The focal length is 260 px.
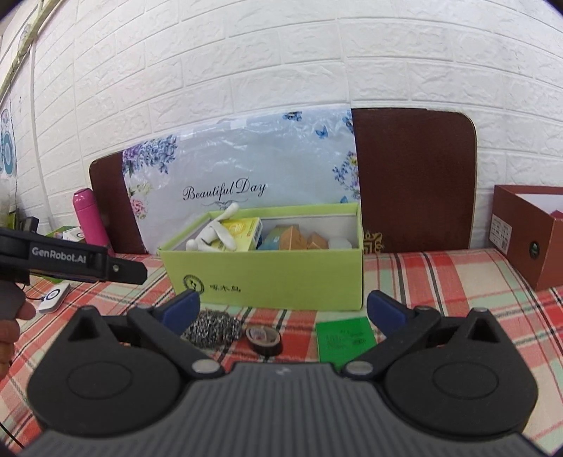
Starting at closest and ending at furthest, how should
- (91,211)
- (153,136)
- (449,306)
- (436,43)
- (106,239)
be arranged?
1. (449,306)
2. (436,43)
3. (153,136)
4. (91,211)
5. (106,239)

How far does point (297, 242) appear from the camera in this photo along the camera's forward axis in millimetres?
349

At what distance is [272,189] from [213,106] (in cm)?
19.2

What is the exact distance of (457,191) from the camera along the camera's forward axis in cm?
36.2

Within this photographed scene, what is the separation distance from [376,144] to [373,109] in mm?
55

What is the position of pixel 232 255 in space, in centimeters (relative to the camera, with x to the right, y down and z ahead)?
(-6.1, 3.2, 31.2)

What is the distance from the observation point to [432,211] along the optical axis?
0.385 m

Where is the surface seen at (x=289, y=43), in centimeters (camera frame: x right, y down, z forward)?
(1.2, -31.2, 35.9)

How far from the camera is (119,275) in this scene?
157 millimetres

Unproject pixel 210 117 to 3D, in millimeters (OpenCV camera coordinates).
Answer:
(-134, -207, 440)

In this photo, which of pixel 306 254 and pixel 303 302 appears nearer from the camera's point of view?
pixel 306 254

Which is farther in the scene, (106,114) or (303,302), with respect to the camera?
(106,114)

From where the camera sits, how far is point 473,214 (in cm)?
36.6

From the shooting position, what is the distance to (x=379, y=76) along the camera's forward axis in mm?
349

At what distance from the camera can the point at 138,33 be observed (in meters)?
0.392

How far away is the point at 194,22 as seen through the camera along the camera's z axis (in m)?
0.368

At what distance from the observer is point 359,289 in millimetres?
290

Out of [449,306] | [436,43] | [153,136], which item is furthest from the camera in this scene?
[153,136]

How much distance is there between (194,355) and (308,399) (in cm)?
3.2

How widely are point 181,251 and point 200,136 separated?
222 millimetres

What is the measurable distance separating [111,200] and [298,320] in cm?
53.8

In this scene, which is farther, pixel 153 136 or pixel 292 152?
pixel 153 136

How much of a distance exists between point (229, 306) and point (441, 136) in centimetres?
41.4
